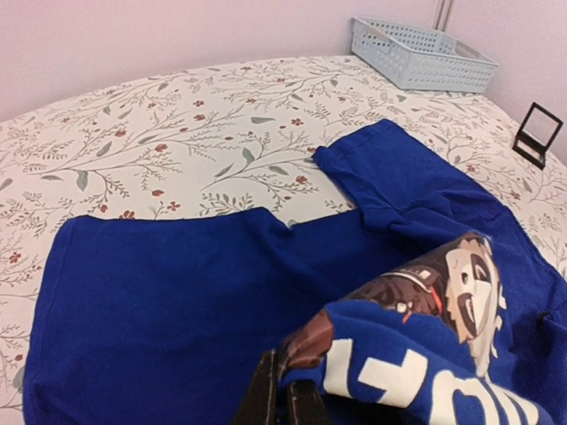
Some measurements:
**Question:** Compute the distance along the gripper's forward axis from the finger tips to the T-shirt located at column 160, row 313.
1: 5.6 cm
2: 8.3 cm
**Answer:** 2: 8.3 cm

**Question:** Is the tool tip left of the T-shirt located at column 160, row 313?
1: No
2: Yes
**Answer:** 1: No

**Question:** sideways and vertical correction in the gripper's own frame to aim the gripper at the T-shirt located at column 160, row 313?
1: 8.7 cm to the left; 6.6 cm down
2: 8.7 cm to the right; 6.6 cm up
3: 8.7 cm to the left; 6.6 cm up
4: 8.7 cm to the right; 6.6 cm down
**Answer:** 1: 8.7 cm to the left; 6.6 cm down

